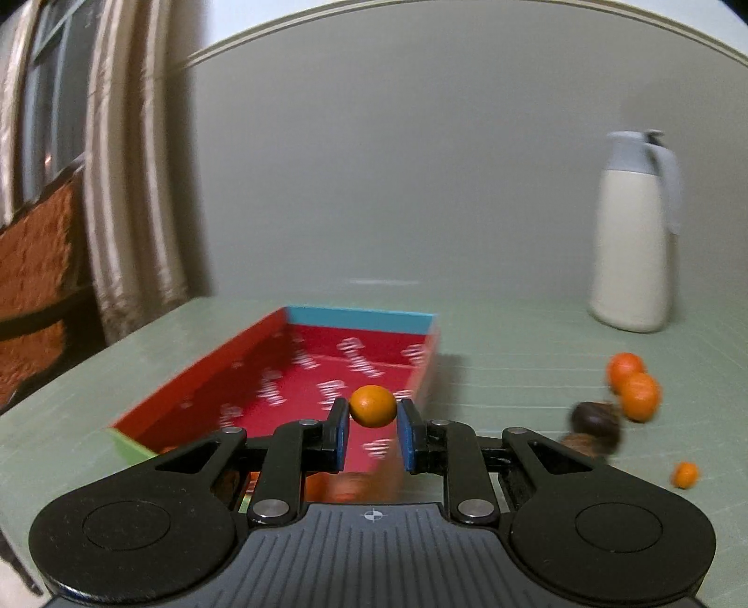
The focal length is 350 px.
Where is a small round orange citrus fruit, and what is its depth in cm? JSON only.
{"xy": [372, 404], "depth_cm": 13.6}
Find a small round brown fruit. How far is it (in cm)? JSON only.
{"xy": [593, 419], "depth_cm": 20.9}
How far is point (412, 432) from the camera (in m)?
0.106
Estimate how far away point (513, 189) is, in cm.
50.1
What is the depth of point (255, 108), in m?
0.563
